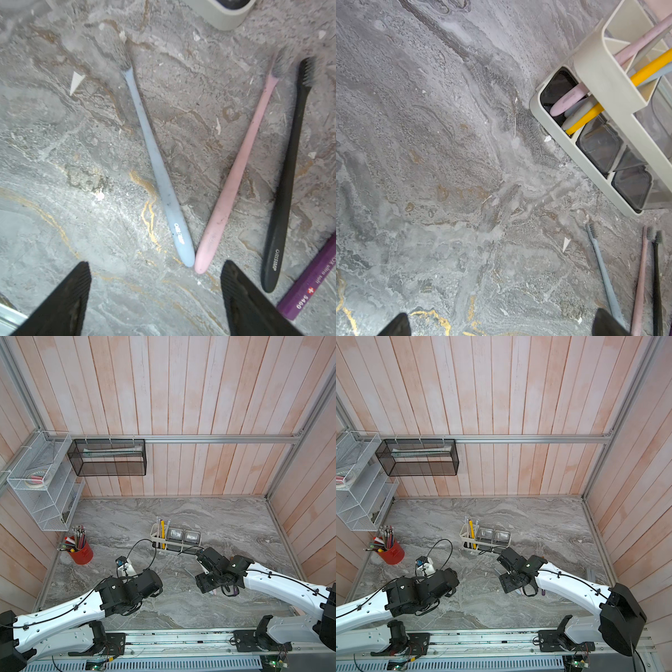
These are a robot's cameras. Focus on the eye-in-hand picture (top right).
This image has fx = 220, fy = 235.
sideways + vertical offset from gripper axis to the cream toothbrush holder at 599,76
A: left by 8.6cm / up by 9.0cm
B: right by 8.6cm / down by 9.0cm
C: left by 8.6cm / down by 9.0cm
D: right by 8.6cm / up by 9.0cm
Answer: D
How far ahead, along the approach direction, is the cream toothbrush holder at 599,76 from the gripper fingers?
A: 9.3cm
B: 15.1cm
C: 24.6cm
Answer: B
